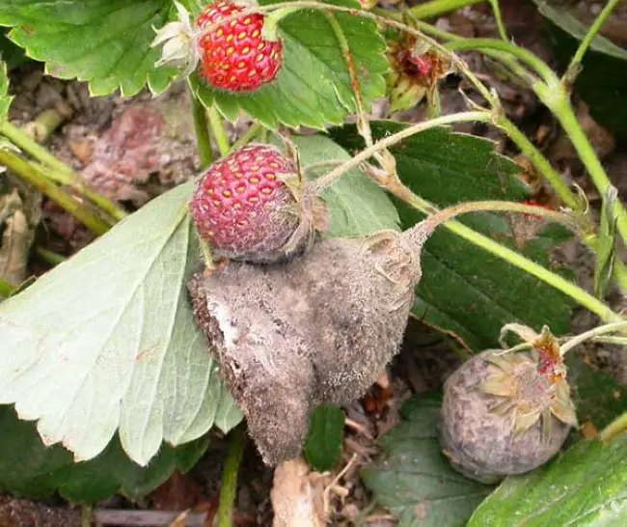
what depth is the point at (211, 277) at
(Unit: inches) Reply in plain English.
From the lens, the point at (211, 277) is about 11.4 in away.
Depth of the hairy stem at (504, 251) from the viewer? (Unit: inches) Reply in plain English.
The z-distance from the camera to the hairy stem at (504, 251) is 11.6 in.
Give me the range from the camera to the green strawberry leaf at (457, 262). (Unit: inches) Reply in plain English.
From where the picture was taken, the green strawberry leaf at (457, 262) is about 13.2 in away.
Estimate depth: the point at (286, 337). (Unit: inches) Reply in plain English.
Seen from the camera, the point at (286, 337) lies at a depth of 11.1 in.
